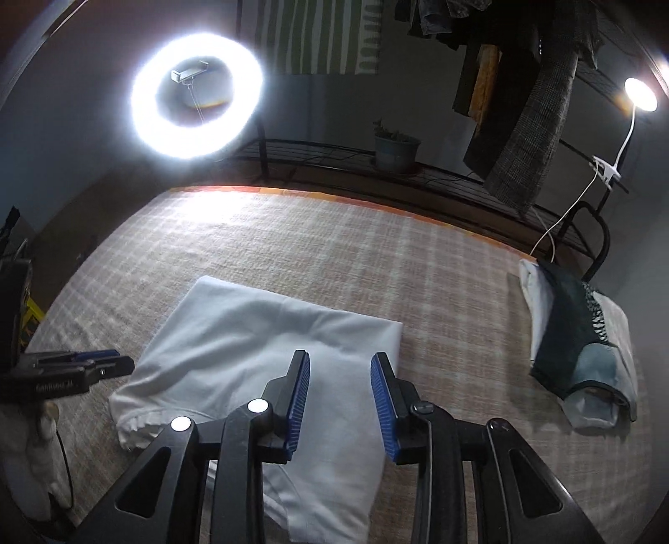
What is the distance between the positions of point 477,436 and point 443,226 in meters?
0.415

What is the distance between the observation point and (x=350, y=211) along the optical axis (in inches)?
16.69

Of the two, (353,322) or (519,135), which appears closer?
(353,322)

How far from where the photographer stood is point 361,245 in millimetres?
362

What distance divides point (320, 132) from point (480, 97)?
951mm

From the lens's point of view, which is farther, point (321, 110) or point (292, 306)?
point (321, 110)

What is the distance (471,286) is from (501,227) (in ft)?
1.867

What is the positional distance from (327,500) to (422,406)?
0.501 ft

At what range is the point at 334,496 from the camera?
15.5 centimetres

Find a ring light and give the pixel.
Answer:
(197, 96)

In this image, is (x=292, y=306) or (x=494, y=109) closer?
(x=292, y=306)

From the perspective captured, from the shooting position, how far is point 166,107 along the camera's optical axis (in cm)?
31.2

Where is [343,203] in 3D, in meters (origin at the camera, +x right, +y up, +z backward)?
(0.014, 0.156, -0.441)

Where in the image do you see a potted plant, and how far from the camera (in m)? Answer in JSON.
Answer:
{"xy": [395, 147], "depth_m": 0.691}

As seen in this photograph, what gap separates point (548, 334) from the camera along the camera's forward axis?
0.219 m

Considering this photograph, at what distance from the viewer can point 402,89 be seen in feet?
3.042

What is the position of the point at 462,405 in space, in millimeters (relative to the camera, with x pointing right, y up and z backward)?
(126, -114, -215)

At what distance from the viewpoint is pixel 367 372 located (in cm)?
23.3

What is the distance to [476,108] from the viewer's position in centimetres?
50.1
